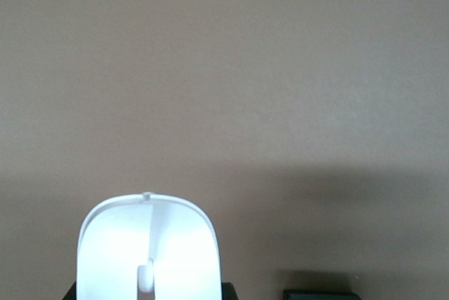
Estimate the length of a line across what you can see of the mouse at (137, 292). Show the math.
True size ≈ 5.5 cm
Opposite edges: (76, 292), (221, 292)
Apparent size = 221 - 76 = 145 px
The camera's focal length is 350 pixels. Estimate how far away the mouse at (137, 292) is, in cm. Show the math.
Depth = focal length · true size / apparent size = 350 · 5.5 / 145 = 13.3 cm
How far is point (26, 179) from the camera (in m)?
0.325
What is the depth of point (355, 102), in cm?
33.1
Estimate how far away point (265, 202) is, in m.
0.336
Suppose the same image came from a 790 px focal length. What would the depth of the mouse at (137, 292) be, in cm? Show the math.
Depth = focal length · true size / apparent size = 790 · 5.5 / 145 = 30.0 cm
